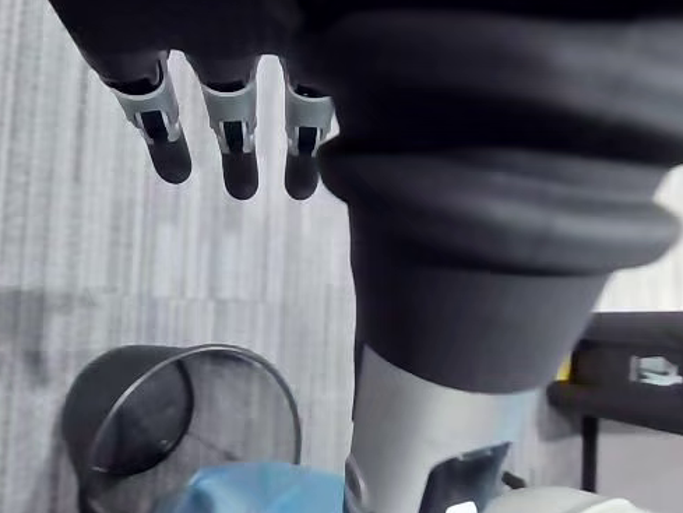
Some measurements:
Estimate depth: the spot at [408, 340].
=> approx. 70 mm
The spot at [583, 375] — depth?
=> approx. 1339 mm
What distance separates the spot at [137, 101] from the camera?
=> approx. 127 mm
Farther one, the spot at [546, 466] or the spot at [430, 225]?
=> the spot at [546, 466]
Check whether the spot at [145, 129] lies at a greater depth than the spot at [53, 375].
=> no
